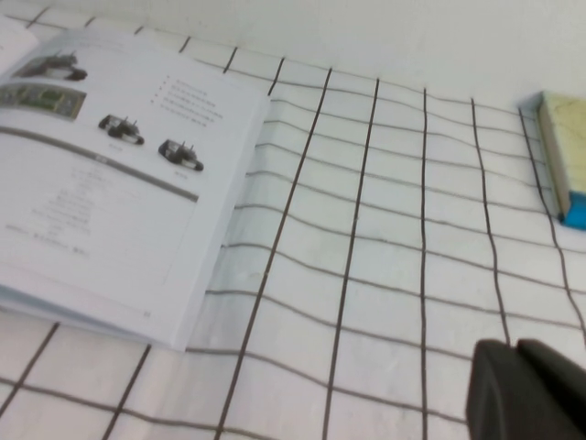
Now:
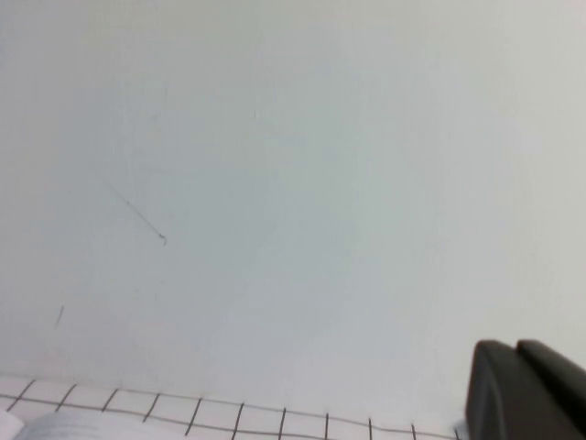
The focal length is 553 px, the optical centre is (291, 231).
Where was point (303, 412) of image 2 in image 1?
[351, 73]
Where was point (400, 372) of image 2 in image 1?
[472, 32]
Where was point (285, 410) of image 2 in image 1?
[331, 69]
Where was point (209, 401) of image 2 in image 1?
[246, 50]
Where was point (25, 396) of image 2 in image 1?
[40, 20]
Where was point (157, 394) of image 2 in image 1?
[188, 37]
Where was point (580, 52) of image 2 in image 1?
out of view
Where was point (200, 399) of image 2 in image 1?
[236, 47]
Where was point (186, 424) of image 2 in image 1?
[221, 68]
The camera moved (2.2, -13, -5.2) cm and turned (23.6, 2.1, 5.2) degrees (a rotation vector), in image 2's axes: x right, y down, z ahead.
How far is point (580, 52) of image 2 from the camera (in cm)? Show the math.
Same point in image 1: out of view, so can't triangulate
Depth ≈ 50.6 cm
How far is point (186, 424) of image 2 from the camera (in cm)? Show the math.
Same point in image 1: (221, 68)
Lens distortion: small
Corrected for the turn = (221, 68) rotated by (-23.6, -2.1, -5.2) degrees = (199, 308)
Shift in y = 308 - 424 = -116 px
Pixels from centre = 308 - 231 = 77 px
Depth = (focal length * move down - pixels from centre * move ahead) / shift = (553 * (-13) - 77 * (-5.2)) / (-116) = (-7189 - (-400.4)) / (-116) = -6788.6 / (-116) = 58.5 cm
